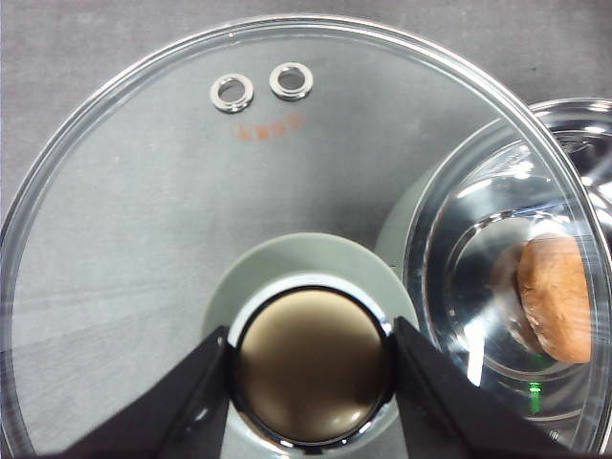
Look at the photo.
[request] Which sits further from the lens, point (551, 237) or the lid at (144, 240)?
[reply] The lid at (144, 240)
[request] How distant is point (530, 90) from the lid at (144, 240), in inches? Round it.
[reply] Around 15 in
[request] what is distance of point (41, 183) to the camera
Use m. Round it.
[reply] Around 0.17 m
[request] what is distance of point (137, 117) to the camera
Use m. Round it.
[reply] Around 0.40 m
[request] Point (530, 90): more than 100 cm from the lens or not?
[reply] No
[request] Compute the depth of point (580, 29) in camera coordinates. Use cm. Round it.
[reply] Around 44 cm
